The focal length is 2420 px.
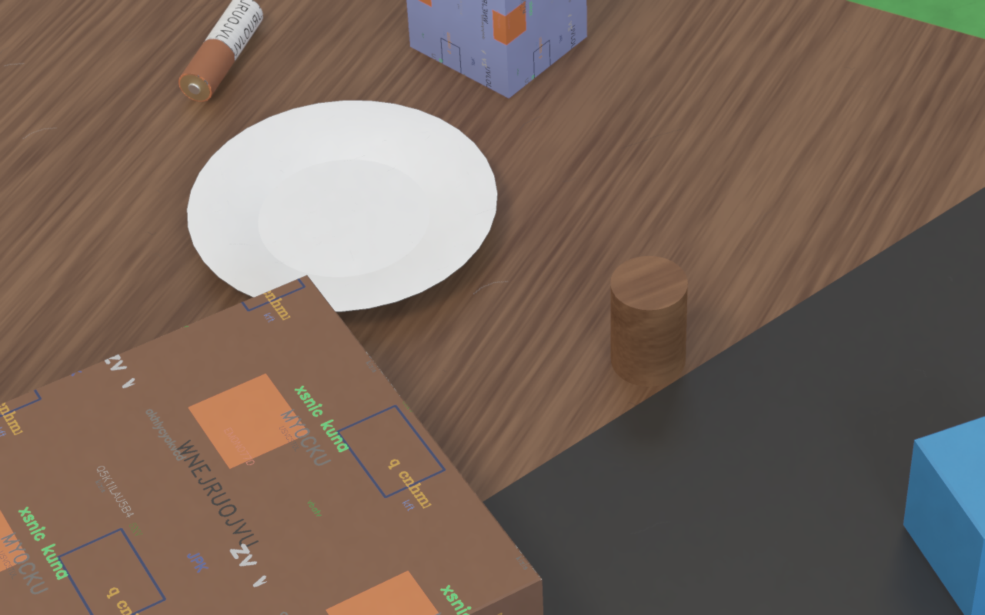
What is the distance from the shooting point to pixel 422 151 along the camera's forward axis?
117.2 cm

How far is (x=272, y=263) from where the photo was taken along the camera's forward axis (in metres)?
1.126

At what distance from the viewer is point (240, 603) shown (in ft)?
3.038

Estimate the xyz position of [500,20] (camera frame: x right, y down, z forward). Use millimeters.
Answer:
(4, -140, 1179)

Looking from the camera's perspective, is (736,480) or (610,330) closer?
(736,480)

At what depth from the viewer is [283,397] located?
1.001 m

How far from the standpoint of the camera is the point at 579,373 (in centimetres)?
107.8

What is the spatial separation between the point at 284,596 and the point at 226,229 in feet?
0.854

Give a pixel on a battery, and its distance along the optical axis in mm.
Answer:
[220, 49], 1222 mm

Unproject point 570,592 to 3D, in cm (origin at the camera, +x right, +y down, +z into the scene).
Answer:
(3.2, 11.7, 99.1)

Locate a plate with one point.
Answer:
[343,203]

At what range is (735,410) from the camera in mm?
1058

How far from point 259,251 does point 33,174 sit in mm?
135

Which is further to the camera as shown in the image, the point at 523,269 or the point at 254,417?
the point at 523,269

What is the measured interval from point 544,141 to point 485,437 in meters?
0.196

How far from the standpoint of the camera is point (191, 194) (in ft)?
3.775

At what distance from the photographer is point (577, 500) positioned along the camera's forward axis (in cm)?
102.6

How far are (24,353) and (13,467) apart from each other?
130 mm

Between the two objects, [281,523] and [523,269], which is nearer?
[281,523]
